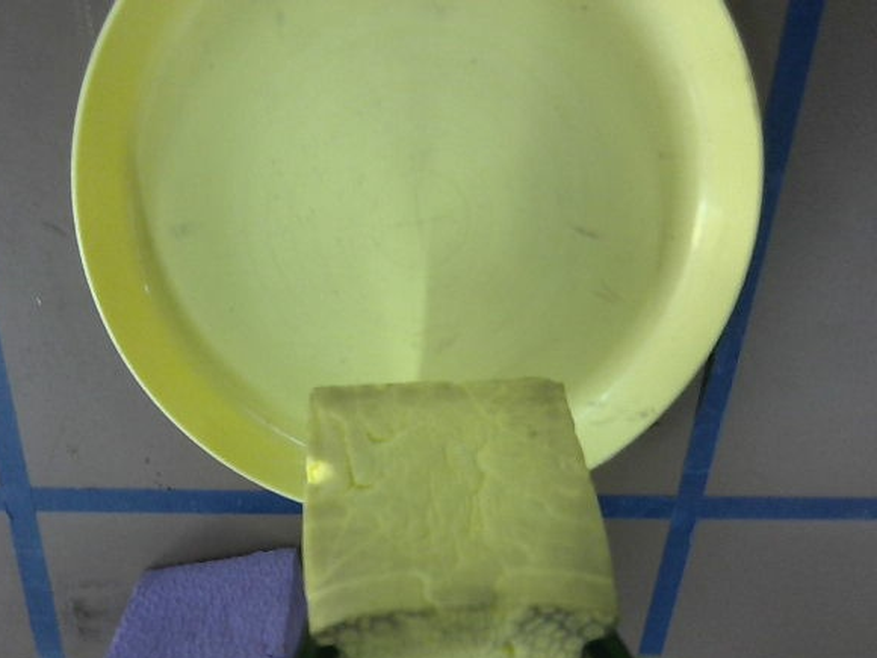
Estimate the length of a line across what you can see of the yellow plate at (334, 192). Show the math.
Physical size ≈ 18.4 cm
Edge pixels: (80, 248), (750, 248)
Size in pixels = 750 − 80 = 670 px
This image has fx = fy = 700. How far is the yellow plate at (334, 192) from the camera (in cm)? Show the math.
Distance = focal length × physical size ÷ size in pixels = 700 × 18.4 ÷ 670 = 19.2 cm
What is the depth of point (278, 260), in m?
0.208
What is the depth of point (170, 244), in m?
0.203
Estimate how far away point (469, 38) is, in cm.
18.6
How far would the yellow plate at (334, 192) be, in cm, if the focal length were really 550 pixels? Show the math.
Distance = focal length × physical size ÷ size in pixels = 550 × 18.4 ÷ 670 = 15.1 cm
